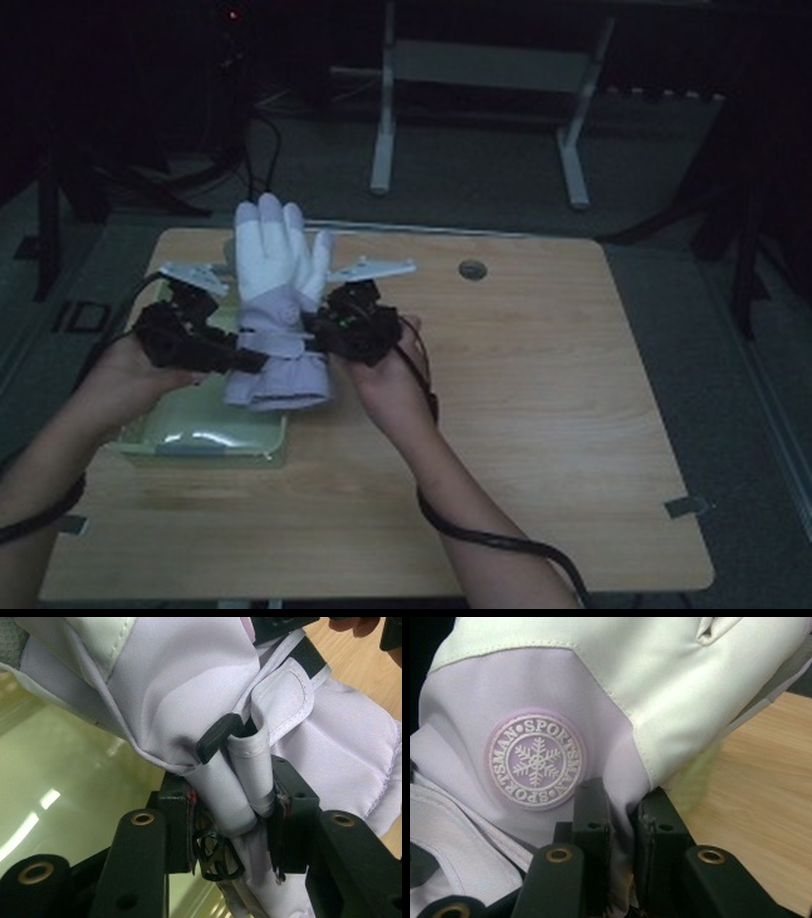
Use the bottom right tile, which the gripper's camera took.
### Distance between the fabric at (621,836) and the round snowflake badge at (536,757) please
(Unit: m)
0.034 meters.

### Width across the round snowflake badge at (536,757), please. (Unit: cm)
2.7 centimeters.

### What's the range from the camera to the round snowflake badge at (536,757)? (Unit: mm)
90 millimeters.

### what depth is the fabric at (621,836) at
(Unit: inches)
3.7 inches.

